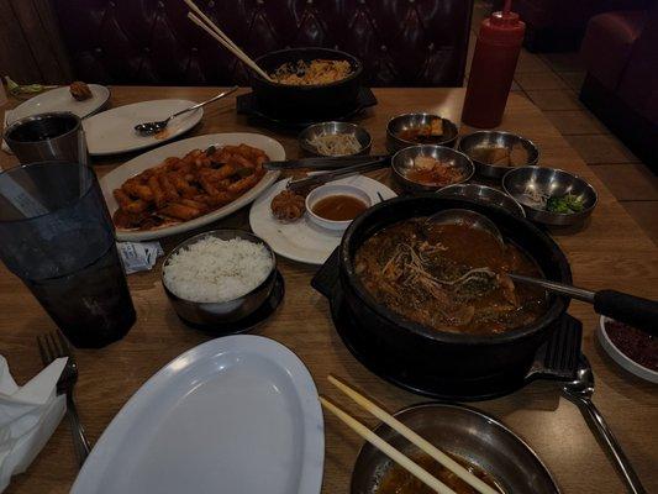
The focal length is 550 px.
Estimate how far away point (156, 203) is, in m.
0.71
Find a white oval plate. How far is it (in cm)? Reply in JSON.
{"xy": [182, 152], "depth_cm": 83.5}
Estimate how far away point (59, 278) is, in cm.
50.3
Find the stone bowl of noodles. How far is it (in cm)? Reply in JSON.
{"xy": [308, 83], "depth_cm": 91.1}
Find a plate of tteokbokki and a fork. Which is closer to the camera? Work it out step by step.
Plate of tteokbokki: pixel (189, 183), depth ≈ 75.3 cm
Fork: pixel (66, 385), depth ≈ 51.4 cm
Compare the depths: 51.4 < 75.3
Closer: fork
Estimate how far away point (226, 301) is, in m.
0.54
